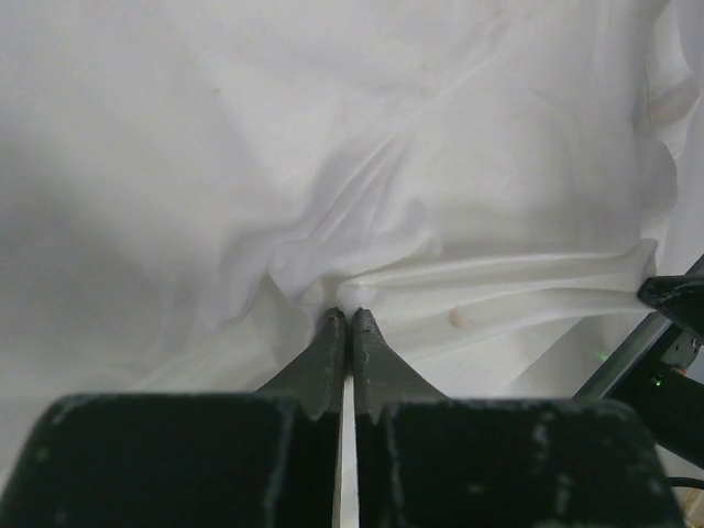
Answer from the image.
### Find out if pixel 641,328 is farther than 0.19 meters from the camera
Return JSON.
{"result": true}

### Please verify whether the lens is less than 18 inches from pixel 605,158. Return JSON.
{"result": true}

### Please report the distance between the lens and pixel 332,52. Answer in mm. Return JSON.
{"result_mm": 129}

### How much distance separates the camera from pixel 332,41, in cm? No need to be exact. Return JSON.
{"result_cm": 13}

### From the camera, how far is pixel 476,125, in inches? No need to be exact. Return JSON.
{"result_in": 7}

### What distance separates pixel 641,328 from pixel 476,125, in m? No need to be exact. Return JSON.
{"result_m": 0.28}

